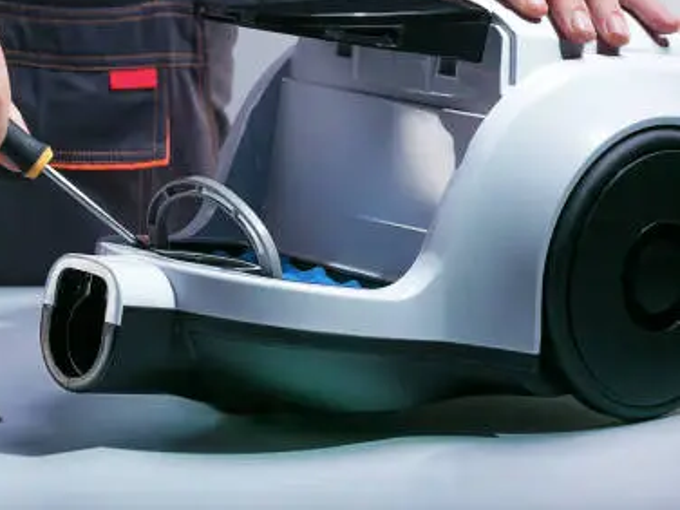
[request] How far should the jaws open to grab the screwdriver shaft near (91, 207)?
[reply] 0.6 cm
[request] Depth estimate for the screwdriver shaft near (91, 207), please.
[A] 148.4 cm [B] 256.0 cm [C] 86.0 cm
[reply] [A] 148.4 cm
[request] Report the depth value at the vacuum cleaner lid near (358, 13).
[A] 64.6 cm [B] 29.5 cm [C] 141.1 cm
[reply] [C] 141.1 cm
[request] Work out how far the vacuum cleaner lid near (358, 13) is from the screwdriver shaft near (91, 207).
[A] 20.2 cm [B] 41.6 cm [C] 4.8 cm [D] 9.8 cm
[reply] [A] 20.2 cm
